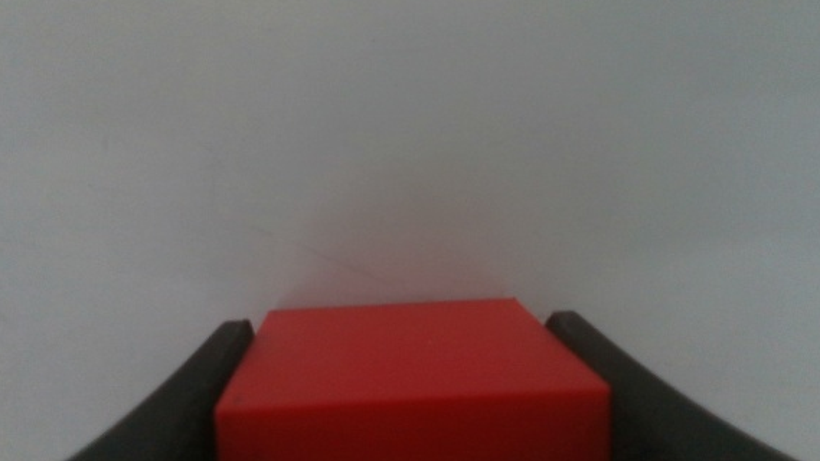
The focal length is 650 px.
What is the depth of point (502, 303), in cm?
13.1
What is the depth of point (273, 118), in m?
0.132
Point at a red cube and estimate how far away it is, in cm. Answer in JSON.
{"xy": [430, 382], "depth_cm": 9.1}
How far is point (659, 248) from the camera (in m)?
0.136
